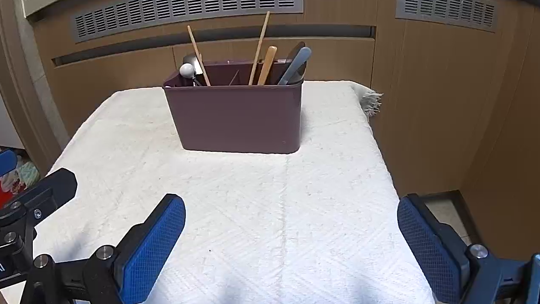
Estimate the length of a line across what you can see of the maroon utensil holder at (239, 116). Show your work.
True size ~ 13.1 cm
Edge pixels: (230, 152), (233, 61)
Apparent size = sqrt((233 - 230)**2 + (152 - 61)**2) = 91 px
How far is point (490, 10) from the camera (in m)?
0.450
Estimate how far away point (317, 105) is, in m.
0.471
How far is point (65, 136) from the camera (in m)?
0.642
